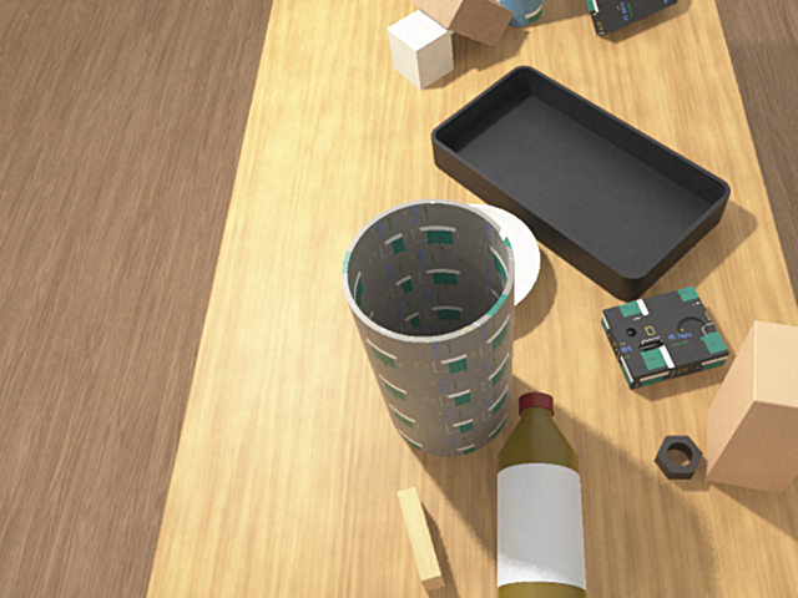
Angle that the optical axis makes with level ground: 57 deg
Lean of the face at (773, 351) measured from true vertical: 90 deg
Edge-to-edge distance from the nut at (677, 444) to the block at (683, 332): 2.1 inches
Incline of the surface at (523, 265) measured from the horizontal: 41 deg
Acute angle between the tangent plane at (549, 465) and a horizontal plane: 14 deg
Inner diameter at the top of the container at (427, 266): 4.4 inches
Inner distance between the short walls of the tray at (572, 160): 10.7 inches
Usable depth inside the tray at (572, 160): 1.4 inches
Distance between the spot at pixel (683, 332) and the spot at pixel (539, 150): 10.7 inches
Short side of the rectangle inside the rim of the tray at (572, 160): 5.7 inches
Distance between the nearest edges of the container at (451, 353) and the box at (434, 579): 1.6 inches
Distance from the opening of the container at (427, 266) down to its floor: 8.3 inches
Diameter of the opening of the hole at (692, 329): 1.0 inches
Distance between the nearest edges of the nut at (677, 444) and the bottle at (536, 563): 2.7 inches
